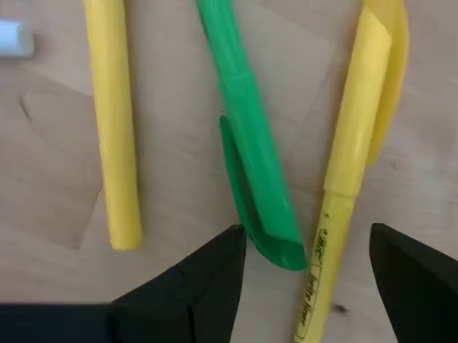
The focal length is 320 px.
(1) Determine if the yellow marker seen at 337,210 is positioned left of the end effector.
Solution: no
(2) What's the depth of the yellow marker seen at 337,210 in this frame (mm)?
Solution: 107
